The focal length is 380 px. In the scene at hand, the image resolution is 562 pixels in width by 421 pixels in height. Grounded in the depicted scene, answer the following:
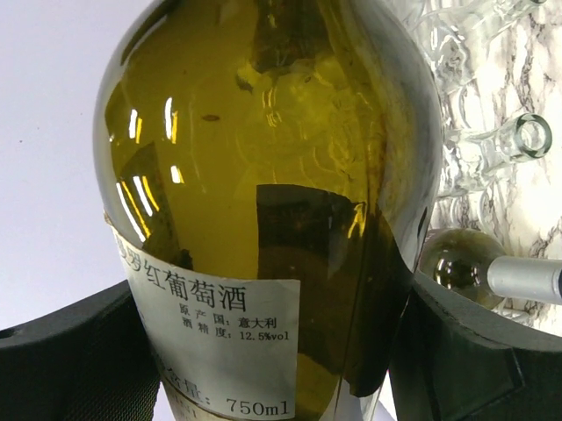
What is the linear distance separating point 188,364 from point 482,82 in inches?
13.28

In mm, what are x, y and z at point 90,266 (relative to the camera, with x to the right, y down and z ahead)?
(-313, 92, 635)

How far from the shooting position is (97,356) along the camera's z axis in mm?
81

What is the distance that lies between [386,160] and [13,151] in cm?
68.0

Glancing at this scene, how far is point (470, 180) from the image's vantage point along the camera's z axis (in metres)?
0.346

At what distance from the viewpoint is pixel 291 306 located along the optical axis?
0.064 m

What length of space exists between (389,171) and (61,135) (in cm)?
66.0

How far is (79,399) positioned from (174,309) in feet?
0.093

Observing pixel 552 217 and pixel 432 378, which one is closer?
pixel 432 378

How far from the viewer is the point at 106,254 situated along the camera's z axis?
0.639 m

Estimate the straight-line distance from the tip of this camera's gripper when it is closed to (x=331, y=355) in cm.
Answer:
7.6

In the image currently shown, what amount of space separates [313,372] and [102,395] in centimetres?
4.7

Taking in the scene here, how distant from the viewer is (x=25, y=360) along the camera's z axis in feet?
0.198

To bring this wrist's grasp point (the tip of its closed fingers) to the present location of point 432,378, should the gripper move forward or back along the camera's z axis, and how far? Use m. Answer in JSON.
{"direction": "back", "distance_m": 0.064}

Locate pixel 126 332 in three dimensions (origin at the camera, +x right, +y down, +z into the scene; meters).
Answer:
(-0.038, 0.030, 0.094)

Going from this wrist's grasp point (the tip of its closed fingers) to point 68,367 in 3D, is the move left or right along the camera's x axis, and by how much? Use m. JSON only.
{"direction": "left", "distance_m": 0.039}

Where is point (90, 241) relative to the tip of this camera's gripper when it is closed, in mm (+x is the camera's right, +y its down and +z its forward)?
(-309, 30, 482)

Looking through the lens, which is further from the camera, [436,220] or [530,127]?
[436,220]

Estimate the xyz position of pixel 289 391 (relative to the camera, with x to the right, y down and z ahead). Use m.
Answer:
(0.002, 0.037, 0.077)

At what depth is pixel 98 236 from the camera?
633mm

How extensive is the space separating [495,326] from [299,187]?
5.3cm

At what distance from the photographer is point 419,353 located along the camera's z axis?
0.094 m

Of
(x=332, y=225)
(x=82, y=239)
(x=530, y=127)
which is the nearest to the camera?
(x=332, y=225)

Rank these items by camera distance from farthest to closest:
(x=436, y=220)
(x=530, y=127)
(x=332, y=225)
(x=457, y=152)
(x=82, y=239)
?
(x=82, y=239) > (x=436, y=220) > (x=457, y=152) > (x=530, y=127) > (x=332, y=225)

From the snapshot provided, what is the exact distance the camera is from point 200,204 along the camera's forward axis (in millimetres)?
58

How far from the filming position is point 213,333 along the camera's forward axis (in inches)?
2.68
